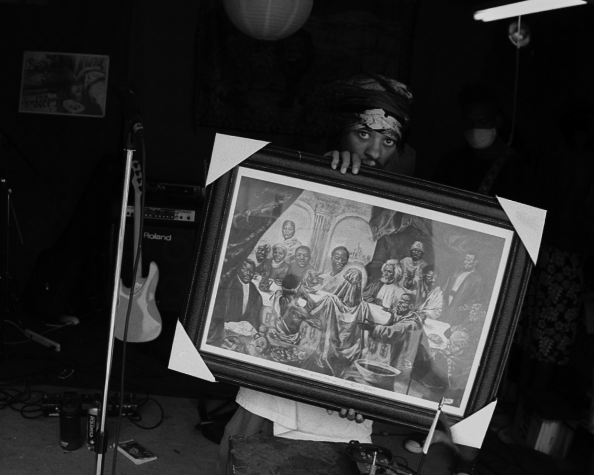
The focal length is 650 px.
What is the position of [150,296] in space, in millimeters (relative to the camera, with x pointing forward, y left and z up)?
(3904, 887, -358)

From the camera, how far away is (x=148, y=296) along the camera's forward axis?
3896mm

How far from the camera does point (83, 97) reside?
5.15 metres

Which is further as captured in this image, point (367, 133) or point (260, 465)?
point (367, 133)

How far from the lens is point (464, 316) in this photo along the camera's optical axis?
1656 mm

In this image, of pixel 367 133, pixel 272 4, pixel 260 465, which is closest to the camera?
pixel 260 465

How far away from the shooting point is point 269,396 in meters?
1.84

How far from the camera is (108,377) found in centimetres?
164

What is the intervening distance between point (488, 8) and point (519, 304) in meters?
2.99

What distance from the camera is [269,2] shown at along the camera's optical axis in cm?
321

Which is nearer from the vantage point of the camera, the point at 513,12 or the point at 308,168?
the point at 308,168

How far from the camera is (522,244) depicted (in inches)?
64.2

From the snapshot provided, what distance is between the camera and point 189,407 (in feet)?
11.9

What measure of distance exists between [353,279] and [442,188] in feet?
1.07

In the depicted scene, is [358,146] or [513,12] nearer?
[358,146]

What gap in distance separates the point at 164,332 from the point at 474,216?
3801 mm

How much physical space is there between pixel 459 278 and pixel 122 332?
2.58 metres

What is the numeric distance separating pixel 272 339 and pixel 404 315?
35cm

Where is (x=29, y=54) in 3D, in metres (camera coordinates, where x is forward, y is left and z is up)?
(5.09, 2.11, 1.45)

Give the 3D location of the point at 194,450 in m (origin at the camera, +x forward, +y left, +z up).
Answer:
(3.18, 0.50, -1.05)

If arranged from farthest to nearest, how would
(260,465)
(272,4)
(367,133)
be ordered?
1. (272,4)
2. (367,133)
3. (260,465)

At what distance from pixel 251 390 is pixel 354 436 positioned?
1.08ft

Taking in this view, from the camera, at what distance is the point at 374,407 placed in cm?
166
